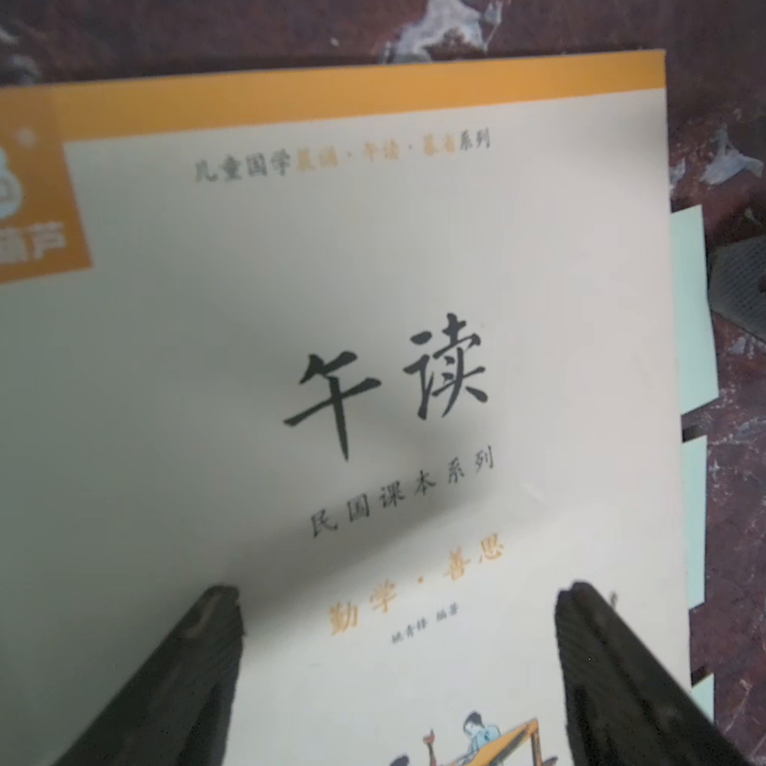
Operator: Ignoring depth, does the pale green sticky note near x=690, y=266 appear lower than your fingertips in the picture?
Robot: No.
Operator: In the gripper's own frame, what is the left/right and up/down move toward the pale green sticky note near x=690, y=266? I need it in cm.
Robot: Move the gripper 8.1 cm right and 3.6 cm up.
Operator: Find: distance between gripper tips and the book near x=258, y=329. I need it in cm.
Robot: It measures 5.4 cm.
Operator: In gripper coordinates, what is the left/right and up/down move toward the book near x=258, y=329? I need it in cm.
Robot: To line the gripper up with the book near x=258, y=329 in its own frame, it should move 2.5 cm left and 4.4 cm up.
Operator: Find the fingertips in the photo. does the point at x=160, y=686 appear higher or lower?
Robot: The point at x=160, y=686 is lower in the photo.
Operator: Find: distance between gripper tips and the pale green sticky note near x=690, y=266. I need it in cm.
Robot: It measures 11.1 cm.
